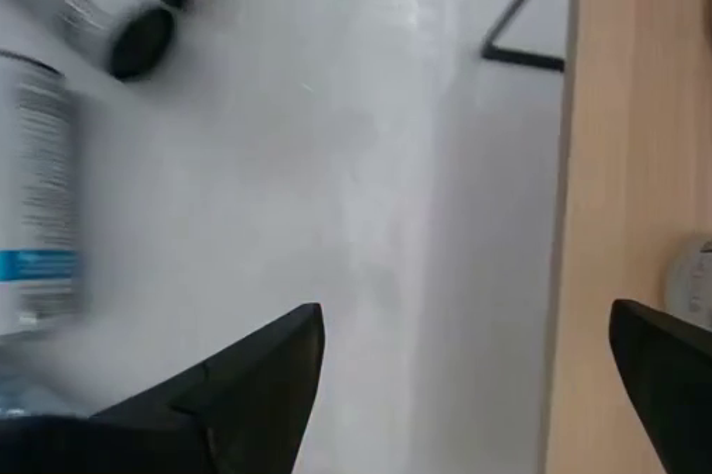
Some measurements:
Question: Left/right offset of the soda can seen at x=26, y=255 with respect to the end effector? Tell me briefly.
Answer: Estimate: 0.225 m left.

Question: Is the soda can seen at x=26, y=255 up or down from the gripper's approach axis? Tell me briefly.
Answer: It's down.

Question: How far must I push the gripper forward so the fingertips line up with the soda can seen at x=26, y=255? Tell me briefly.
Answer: About 0.131 m.

